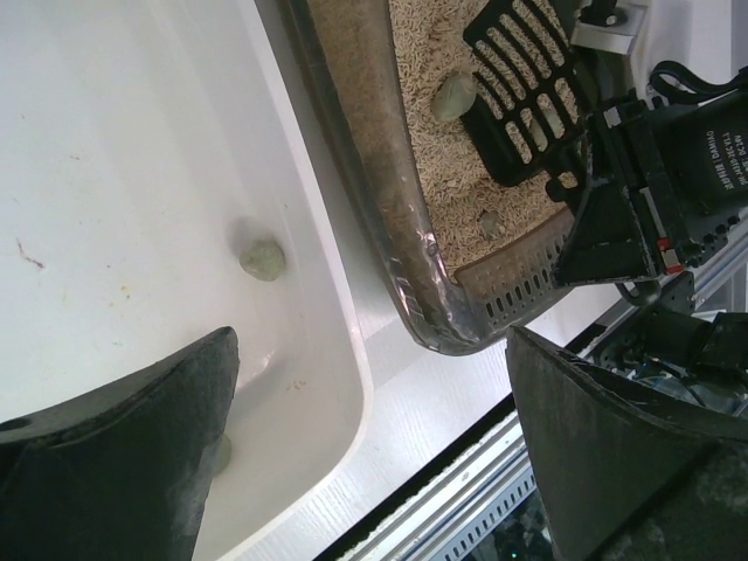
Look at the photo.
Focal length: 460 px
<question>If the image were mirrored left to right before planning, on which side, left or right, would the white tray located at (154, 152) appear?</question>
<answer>Right.</answer>
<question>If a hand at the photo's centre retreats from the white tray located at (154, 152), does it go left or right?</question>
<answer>Right.</answer>
